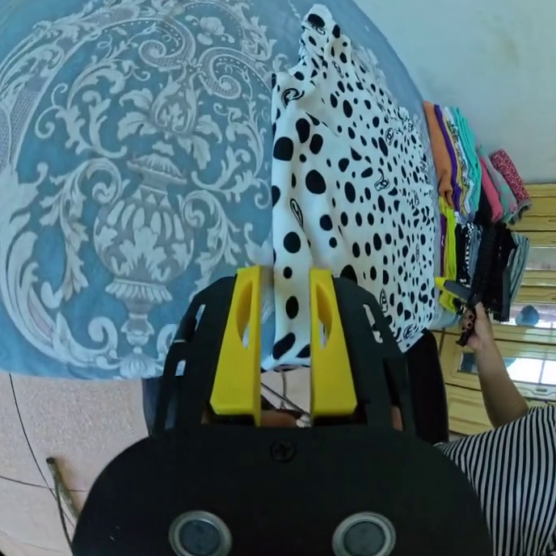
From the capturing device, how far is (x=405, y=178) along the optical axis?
607 millimetres

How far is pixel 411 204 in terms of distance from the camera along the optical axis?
2.080 feet

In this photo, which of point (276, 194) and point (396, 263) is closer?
point (276, 194)

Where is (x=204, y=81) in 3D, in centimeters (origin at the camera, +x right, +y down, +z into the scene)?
(-9.7, -25.6, 22.0)

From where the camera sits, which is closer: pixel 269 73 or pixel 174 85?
pixel 174 85

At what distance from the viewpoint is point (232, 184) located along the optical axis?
10.09 inches

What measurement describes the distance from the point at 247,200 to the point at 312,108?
0.728ft

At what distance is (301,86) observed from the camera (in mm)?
299

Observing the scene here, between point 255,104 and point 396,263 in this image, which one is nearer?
point 255,104

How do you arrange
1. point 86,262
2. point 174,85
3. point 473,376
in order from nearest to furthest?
point 86,262
point 174,85
point 473,376

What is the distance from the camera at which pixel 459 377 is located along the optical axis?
1.693 metres

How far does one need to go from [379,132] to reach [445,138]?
0.805 m

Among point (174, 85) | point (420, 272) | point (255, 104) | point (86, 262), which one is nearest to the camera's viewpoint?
point (86, 262)

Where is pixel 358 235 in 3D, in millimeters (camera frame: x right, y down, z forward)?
(159, -84, 429)

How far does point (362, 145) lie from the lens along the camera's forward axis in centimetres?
44.3

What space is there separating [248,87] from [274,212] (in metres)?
0.199

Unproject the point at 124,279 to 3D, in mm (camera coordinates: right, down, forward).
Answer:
(-142, 1, 181)

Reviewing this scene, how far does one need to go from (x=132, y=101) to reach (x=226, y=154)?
0.428 ft

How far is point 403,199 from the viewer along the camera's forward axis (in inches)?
23.21

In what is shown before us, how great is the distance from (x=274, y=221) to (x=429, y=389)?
852mm

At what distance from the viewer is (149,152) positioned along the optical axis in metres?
0.191

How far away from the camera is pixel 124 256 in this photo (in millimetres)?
182

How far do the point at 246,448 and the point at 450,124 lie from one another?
1527 millimetres
